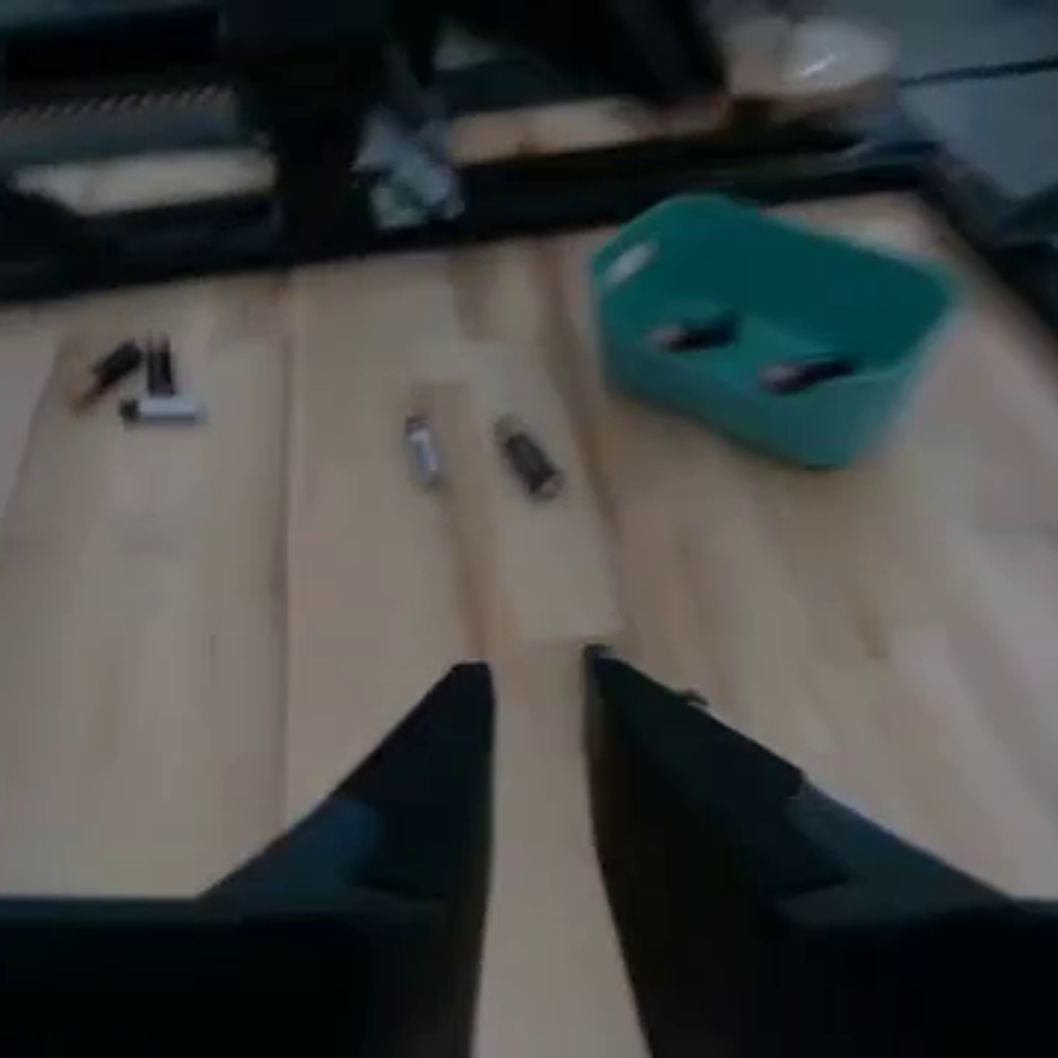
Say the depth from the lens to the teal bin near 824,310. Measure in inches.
18.7 in

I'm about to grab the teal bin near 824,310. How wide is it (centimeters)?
15.7 cm

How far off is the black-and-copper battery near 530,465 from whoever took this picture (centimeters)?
43.6 cm

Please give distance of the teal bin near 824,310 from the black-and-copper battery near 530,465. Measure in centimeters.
17.5 cm

